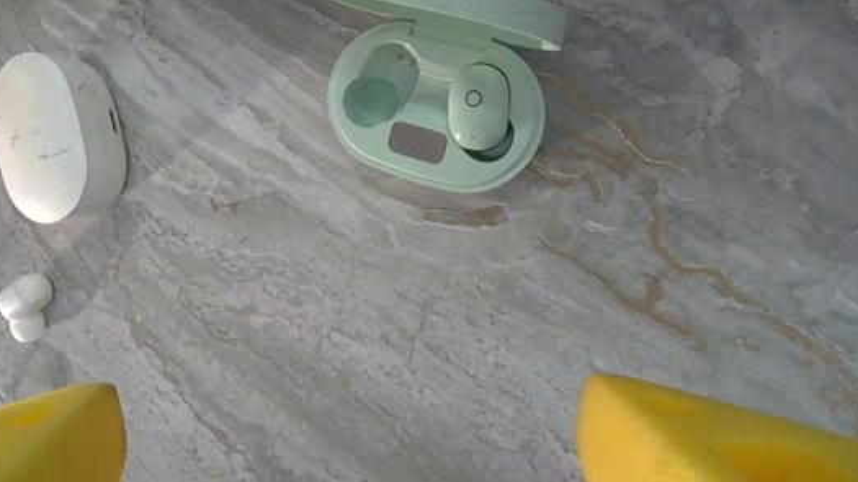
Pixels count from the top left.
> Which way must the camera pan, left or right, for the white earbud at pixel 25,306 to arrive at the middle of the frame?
Left
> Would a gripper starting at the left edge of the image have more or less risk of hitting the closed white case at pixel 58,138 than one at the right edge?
More
